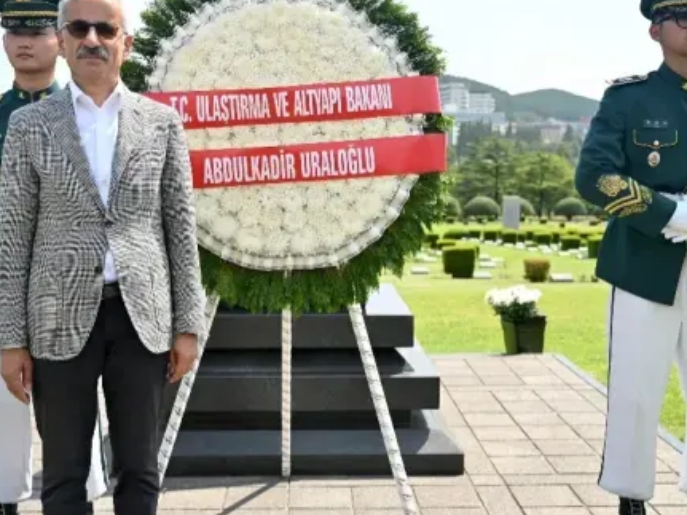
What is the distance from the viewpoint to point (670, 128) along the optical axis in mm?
3787

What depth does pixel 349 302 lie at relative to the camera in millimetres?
3912

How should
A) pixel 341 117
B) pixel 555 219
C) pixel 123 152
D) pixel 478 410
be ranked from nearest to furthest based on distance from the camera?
1. pixel 123 152
2. pixel 341 117
3. pixel 478 410
4. pixel 555 219

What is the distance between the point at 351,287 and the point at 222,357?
1.83 metres

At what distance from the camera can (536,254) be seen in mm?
27501

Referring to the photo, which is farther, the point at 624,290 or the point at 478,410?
the point at 478,410

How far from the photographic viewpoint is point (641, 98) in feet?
12.6

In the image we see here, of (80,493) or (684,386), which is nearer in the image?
(80,493)

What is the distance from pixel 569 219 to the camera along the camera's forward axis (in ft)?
190

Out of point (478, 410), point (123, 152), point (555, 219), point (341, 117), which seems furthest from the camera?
point (555, 219)

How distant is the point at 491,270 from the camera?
21.6 meters

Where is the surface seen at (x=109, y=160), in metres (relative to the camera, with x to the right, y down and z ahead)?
(-0.80, -0.33, 3.02)

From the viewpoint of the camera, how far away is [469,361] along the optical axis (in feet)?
27.3

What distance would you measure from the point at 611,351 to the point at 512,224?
35.4m

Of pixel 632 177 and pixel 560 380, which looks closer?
pixel 632 177

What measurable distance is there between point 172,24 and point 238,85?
0.43m

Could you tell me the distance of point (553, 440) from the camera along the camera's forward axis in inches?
222

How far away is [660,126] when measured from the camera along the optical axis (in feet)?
12.4

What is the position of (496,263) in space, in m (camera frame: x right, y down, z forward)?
(3.98, 0.17, 22.95)

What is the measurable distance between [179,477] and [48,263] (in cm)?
232

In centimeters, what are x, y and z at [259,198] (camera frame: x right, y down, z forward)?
(-36, -25, 373)

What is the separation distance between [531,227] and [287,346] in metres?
40.0

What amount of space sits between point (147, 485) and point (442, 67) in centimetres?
211
